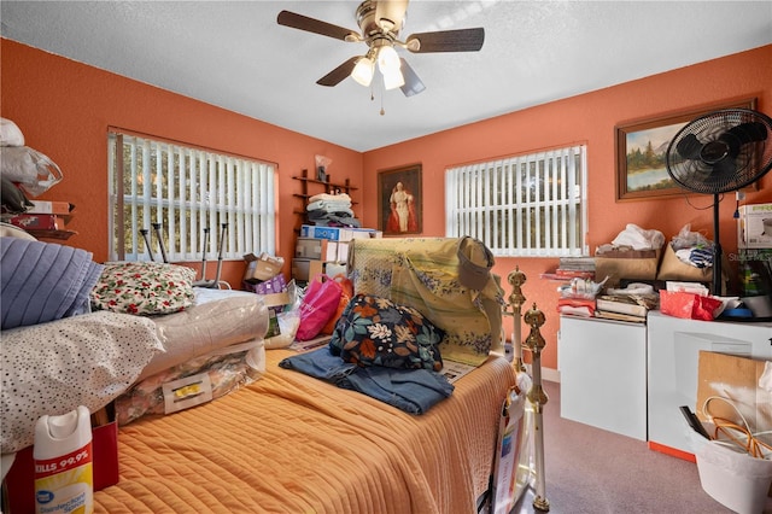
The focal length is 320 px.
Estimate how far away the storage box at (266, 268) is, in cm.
321.8
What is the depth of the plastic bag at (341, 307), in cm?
189.2
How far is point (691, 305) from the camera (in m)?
1.938
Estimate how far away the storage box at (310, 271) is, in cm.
350.2
